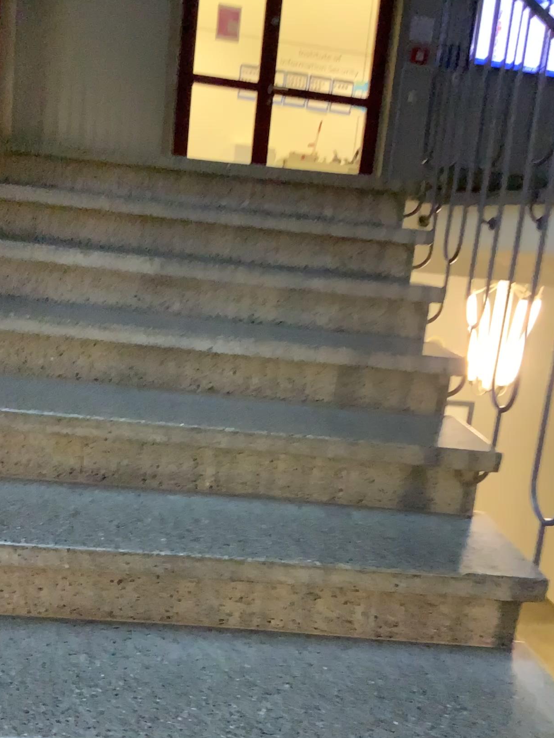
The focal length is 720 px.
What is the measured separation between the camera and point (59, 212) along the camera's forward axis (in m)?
2.44

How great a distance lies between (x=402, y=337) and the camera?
2159 mm

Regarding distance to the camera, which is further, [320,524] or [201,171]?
[201,171]

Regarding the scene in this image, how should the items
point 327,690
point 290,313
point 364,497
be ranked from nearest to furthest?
point 327,690 → point 364,497 → point 290,313

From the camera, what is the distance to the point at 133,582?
136cm

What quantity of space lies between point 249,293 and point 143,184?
0.69 meters

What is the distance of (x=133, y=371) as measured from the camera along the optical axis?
1.91 m

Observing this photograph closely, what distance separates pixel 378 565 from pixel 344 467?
0.29m

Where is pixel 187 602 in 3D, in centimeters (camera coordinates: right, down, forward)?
(-17, 45, 137)

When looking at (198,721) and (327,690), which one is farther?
(327,690)

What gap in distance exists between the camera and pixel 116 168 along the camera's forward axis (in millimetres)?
2683

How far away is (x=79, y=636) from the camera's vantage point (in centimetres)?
131

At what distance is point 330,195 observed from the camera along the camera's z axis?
2.59m

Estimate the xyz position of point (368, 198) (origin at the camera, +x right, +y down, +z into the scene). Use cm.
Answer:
(32, -60, 256)

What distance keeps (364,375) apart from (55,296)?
937 mm

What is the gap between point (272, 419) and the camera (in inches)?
68.8

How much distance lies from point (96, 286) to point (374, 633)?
1.29 m

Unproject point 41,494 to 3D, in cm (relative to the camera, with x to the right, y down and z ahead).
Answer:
(-50, 26, 151)

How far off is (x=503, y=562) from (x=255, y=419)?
2.08ft

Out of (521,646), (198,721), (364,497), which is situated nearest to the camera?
(198,721)

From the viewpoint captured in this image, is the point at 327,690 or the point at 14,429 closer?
the point at 327,690

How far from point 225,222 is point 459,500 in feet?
4.22

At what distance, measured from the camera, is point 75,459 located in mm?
1612
